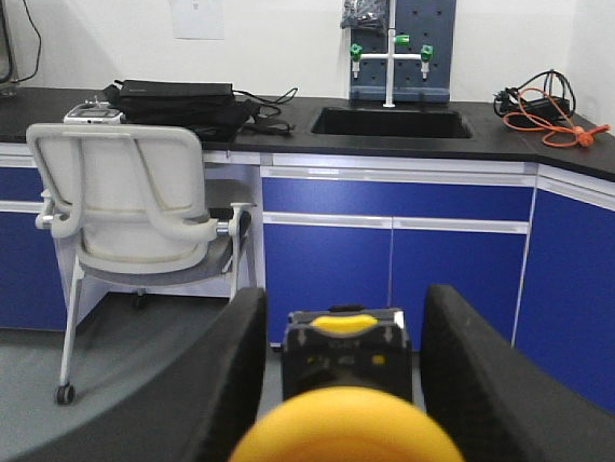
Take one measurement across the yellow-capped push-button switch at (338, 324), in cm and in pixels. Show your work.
Real size ≈ 1.3 cm
Edge pixels: (311, 325), (375, 323)
Size in the image = √((375 − 311)² + (325 − 323)²) = 64 px
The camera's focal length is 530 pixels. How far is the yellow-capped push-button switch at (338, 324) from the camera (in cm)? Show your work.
Distance = focal length × real size / size in the image = 530 × 1.3 / 64 = 10.8 cm
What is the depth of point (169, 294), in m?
2.202
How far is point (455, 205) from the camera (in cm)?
156.8
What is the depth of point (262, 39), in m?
2.164
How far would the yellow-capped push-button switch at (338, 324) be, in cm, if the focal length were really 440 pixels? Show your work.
Distance = focal length × real size / size in the image = 440 × 1.3 / 64 = 8.9 cm
